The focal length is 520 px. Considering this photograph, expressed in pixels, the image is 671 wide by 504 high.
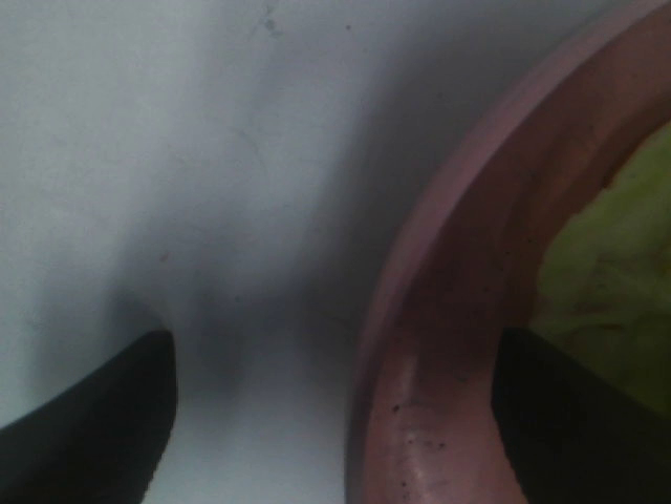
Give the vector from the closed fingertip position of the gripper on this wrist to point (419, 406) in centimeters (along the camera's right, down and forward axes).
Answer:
(2.0, 0.9, 0.2)

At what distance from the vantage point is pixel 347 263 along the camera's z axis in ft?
0.417

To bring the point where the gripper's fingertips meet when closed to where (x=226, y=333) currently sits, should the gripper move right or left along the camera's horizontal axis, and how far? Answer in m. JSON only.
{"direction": "left", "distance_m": 0.026}

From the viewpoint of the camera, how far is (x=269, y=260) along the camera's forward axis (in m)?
0.124

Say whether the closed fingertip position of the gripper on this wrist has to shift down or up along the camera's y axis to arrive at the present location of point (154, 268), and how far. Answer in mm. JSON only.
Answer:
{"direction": "up", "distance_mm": 23}

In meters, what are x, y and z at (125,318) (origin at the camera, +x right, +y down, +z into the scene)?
(-0.048, 0.020, 0.122)

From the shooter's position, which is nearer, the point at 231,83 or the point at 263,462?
the point at 231,83

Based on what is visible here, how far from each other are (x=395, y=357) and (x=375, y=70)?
0.212 feet

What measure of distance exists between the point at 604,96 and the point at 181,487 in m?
0.135

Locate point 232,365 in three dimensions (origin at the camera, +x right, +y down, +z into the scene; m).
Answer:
(-0.025, 0.033, 0.129)

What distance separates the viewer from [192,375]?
12.8 cm

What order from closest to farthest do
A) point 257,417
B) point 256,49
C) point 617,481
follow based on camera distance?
point 617,481 < point 256,49 < point 257,417

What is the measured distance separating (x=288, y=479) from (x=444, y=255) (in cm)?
7.5

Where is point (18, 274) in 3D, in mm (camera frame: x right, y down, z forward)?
(-69, 9, 115)

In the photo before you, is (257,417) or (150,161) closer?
(150,161)

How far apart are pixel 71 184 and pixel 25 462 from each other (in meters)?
0.062

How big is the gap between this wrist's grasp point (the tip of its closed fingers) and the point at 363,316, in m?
0.016

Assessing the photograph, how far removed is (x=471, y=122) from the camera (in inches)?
4.83

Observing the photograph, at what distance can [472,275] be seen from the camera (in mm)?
115

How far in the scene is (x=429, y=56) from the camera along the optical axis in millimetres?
118

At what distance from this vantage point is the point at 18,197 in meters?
0.111

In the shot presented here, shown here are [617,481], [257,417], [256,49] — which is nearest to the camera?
[617,481]

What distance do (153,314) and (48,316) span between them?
22 mm

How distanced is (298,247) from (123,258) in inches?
1.55

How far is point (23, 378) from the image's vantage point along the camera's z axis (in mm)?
121

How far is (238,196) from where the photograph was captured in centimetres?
11.9
